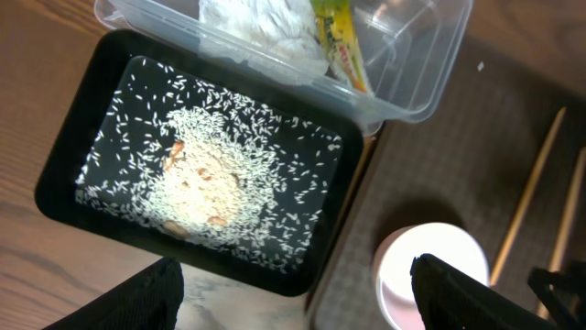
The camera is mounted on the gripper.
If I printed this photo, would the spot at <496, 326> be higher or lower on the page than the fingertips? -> lower
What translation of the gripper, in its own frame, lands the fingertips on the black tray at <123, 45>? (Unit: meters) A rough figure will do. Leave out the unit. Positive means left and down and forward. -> [+0.17, -0.05, +0.24]
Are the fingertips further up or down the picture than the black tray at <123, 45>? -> down
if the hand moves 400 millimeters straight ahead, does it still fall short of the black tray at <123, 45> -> no
